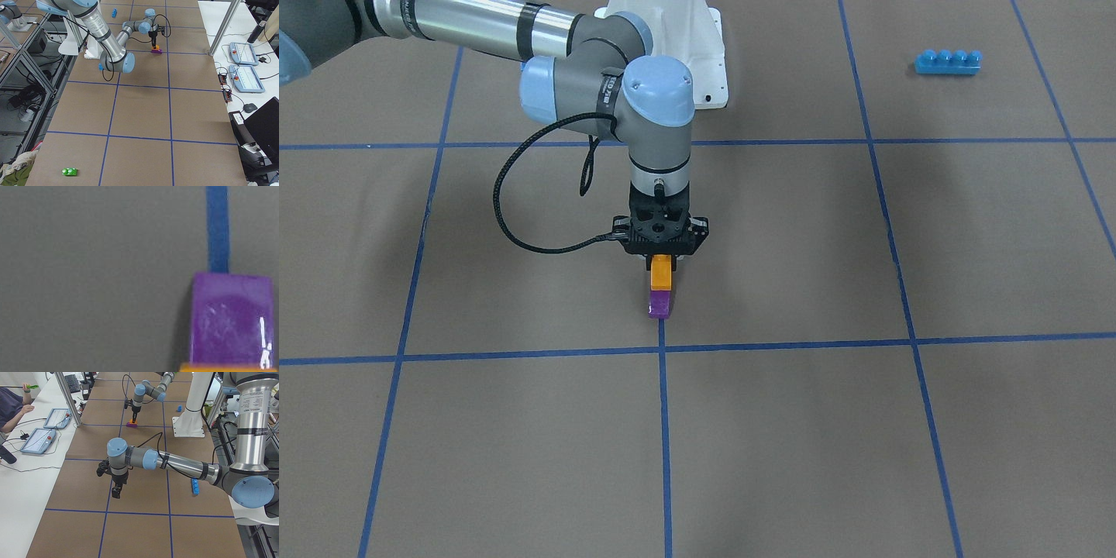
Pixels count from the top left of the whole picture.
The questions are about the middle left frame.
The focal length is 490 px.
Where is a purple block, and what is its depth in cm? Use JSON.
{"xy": [231, 318], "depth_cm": 18.0}
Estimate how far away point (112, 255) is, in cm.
21.5
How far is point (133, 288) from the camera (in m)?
0.212
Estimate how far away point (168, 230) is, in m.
0.217
